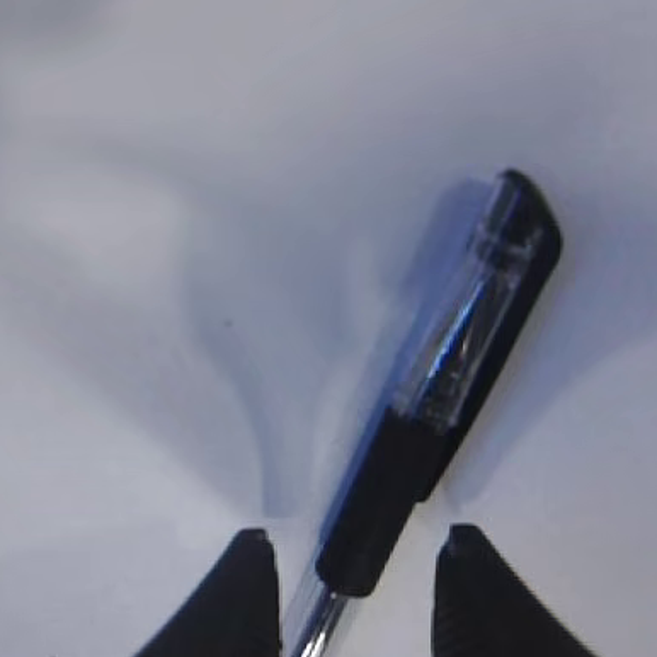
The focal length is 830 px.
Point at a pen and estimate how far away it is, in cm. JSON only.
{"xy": [487, 297], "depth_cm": 11.7}
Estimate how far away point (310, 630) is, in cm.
14.2
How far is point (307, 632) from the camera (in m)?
0.14
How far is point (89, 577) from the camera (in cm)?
13.7
